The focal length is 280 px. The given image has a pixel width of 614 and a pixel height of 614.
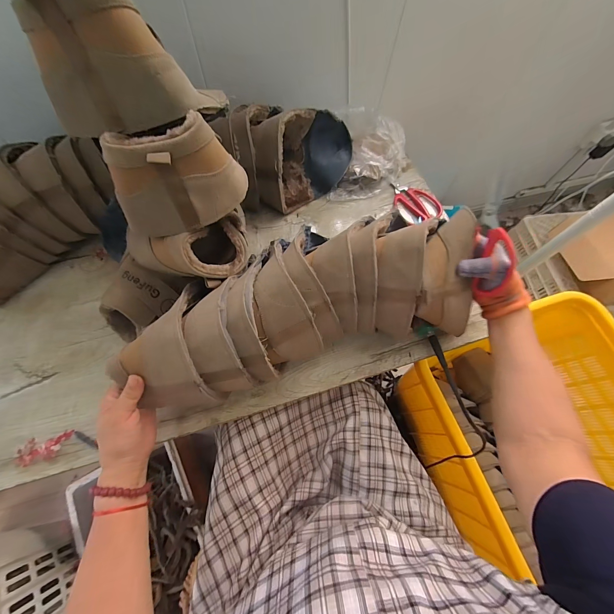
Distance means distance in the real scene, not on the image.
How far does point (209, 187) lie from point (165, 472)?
0.78m

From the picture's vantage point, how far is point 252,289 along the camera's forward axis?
0.36 metres

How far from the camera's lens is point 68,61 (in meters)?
0.26

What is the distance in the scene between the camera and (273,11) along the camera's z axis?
510mm

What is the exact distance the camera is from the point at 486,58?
843 millimetres

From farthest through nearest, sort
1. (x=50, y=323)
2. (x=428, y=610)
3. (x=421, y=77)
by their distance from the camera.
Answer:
(x=421, y=77) > (x=50, y=323) > (x=428, y=610)

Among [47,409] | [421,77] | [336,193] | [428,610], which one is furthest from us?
[421,77]

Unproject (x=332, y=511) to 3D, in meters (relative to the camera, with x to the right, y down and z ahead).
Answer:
(0.034, 0.276, 0.376)

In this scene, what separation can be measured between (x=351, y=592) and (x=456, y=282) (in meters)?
0.36

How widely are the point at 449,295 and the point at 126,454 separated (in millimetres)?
462

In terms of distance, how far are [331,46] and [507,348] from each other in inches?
26.01

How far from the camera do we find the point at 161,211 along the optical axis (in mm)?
327

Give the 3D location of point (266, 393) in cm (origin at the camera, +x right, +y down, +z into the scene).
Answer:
(-6.5, 13.8, 44.1)

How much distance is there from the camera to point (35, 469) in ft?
1.28

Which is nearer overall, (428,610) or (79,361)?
(428,610)

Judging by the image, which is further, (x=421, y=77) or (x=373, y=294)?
(x=421, y=77)

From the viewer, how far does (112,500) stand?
0.32 metres

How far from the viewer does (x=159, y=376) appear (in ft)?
1.08

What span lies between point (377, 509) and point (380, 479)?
0.154 feet

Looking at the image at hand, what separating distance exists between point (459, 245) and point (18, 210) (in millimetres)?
679

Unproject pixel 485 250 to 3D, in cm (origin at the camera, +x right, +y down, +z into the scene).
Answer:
(25.5, -8.1, 39.6)

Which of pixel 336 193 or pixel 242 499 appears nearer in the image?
pixel 242 499

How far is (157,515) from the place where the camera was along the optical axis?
660mm
